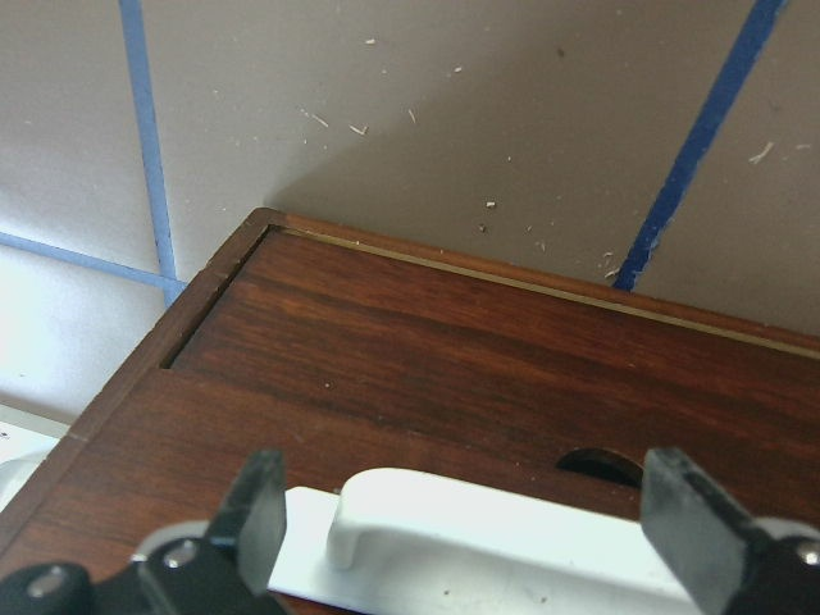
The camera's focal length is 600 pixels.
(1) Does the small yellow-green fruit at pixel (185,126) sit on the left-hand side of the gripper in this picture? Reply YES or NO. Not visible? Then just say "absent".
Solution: absent
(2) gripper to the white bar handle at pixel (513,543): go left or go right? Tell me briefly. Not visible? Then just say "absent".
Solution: Confirmed: right.
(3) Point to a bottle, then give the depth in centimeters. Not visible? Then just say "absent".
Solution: absent
